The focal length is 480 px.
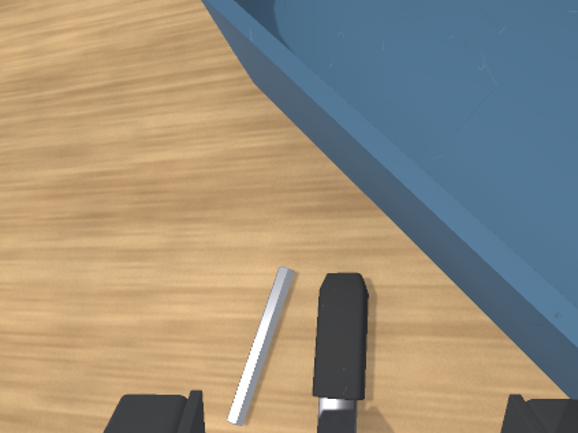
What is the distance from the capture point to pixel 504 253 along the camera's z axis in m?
0.107

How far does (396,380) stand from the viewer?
15.3 centimetres

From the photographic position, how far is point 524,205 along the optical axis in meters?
0.158

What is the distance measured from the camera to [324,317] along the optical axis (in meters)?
0.159

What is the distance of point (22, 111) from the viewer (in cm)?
26.4

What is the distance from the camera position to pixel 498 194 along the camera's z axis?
162mm

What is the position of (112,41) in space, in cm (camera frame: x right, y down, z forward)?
(-9.0, -8.8, 26.0)

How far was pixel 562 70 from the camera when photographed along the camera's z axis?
0.562 ft

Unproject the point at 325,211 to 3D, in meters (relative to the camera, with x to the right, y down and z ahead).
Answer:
(0.014, -0.002, 0.184)

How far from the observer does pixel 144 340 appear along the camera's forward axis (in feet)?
0.621
